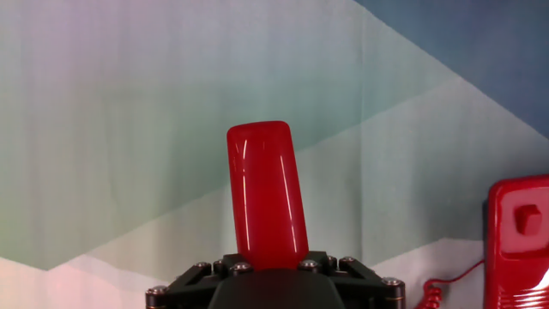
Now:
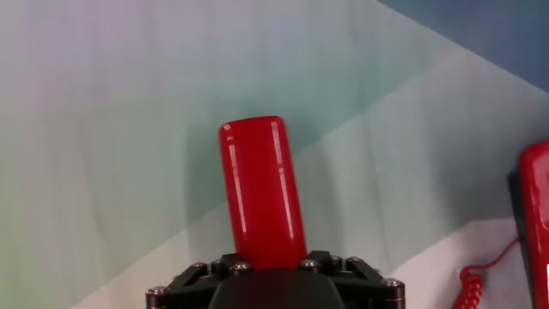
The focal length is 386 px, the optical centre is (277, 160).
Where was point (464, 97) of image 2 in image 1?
[453, 124]
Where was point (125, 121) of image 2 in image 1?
[141, 105]
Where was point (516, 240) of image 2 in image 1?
[481, 262]
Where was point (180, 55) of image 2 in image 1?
[196, 52]
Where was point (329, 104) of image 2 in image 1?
[326, 114]
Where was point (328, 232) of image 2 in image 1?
[308, 228]
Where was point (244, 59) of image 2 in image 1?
[254, 63]
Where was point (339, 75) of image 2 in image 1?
[338, 89]
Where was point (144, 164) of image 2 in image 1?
[153, 145]
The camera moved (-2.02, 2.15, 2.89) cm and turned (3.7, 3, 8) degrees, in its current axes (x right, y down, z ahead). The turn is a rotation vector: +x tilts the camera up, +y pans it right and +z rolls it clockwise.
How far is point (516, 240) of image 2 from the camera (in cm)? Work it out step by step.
Match in image 1: (481, 262)
Lens distortion: small
With the camera's turn undone = (481, 262) rotated by (-3.7, -3, -8) degrees = (473, 258)
Parallax in x = 473 - 516 = -43 px
Pixels from centre = 473 - 277 = 196 px
Depth = (focal length * move right - pixels from centre * move ahead) / parallax = (386 * (-2.02) - 196 * 2.89) / (-43) = (-779.72 - 566.44) / (-43) = -1346.16 / (-43) = 31.3 cm
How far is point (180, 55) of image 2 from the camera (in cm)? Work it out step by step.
Match in image 1: (196, 52)
Lens distortion: small
With the camera's turn undone = (196, 52) rotated by (-3.7, -3, -8) degrees = (164, 91)
Parallax in y = 91 - 55 = 36 px
Pixels from centre = 91 - 160 = -69 px
Depth = (focal length * move down - pixels from centre * move ahead) / parallax = (386 * 2.15 - (-69) * 2.89) / 36 = (829.9 - (-199.41)) / 36 = 1029.31 / 36 = 28.6 cm
